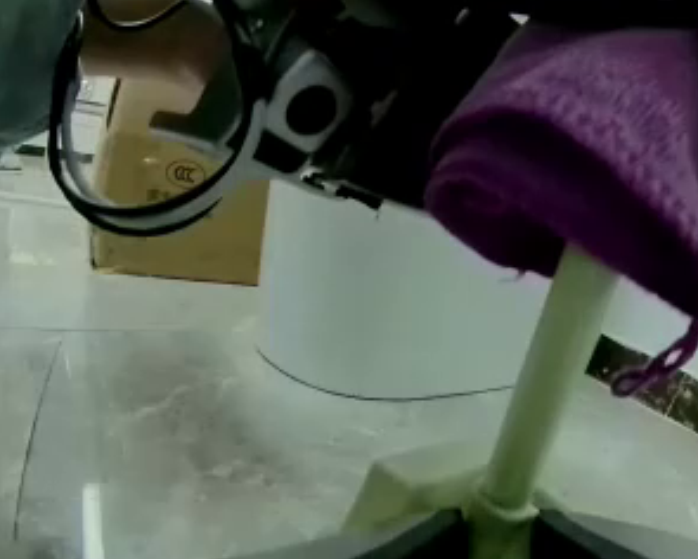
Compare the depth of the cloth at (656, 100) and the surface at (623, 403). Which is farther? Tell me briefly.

Farther: the surface at (623, 403)

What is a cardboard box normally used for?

It is normally used for packing, storing or shipping goods.

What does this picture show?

A wrist or gripper camera view shows a purple cloth hanging over a pale pole, with a cardboard box and a white rounded surface behind it on a shiny tiled floor.

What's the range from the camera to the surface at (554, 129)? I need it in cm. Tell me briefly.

5.9 cm from the camera.

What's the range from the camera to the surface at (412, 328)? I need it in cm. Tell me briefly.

The surface at (412, 328) sits about 37.1 cm away.

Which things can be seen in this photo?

There is a purple cloth, a pale pole, a cardboard box, looped cables, a white curved surface and a glossy tiled floor.

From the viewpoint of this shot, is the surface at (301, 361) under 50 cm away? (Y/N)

Y

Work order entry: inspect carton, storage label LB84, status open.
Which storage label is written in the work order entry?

LB84

